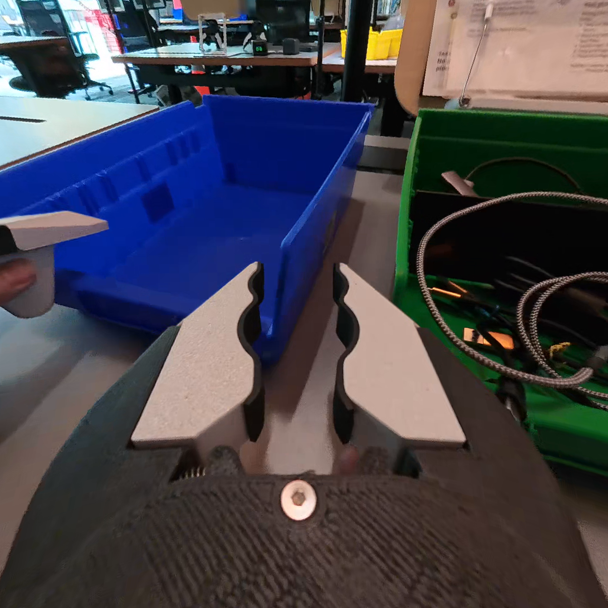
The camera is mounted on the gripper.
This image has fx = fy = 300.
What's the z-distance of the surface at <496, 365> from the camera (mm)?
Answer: 133 millimetres
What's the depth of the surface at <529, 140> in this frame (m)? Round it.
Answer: 0.29 metres
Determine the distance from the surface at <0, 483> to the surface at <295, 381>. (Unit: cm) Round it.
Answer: 16 centimetres
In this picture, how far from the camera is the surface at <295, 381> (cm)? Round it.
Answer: 20 centimetres
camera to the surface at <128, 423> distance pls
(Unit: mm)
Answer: 66 millimetres
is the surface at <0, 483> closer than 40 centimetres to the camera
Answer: Yes
